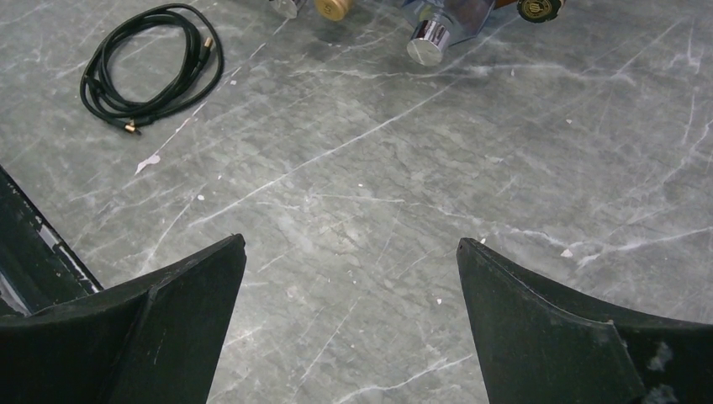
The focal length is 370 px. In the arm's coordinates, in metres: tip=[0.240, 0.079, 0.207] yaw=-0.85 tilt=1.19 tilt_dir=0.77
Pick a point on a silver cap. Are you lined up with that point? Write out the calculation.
Silver cap: pixel (426, 46)
Going straight down, the gripper lands at: (385, 287)
Error right in the picture ≈ 0.045 m
Error up in the picture ≈ 0.197 m
Picture right, in the arm's axes = (cos(yaw), sin(yaw)) = (cos(-0.85), sin(-0.85)) = (0.660, -0.751)
Picture up, in the arm's axes = (-sin(yaw), cos(yaw)) = (0.751, 0.660)
Move = error right × picture right + error up × picture up = 0.045 × (0.660, -0.751) + 0.197 × (0.751, 0.660) = (0.178, 0.096) m
New position = tip + move = (0.240, 0.079) + (0.178, 0.096) = (0.418, 0.175) m
Length of the move = √(0.178² + 0.096²) = 0.202 m
Lined up (within 0.02 m)? 0.202 ≥ 0.02, so no
